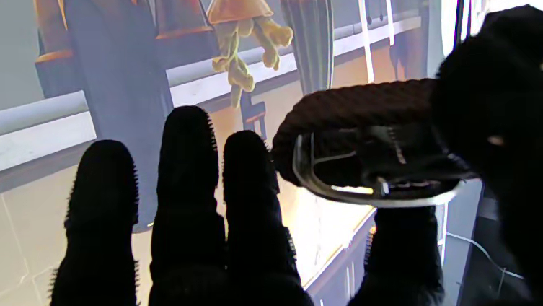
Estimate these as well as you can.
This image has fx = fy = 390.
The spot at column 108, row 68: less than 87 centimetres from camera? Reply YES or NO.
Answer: YES
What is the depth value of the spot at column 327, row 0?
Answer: The spot at column 327, row 0 sits about 62.1 centimetres away.
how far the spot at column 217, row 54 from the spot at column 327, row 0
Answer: That's roughly 26.0 centimetres.
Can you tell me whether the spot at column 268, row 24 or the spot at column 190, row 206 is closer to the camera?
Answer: The spot at column 190, row 206, it seems.
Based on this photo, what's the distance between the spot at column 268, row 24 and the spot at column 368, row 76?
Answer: They're about 31.8 centimetres apart.
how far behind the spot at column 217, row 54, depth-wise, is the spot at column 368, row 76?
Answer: The spot at column 368, row 76 sits 31.4 centimetres further back.
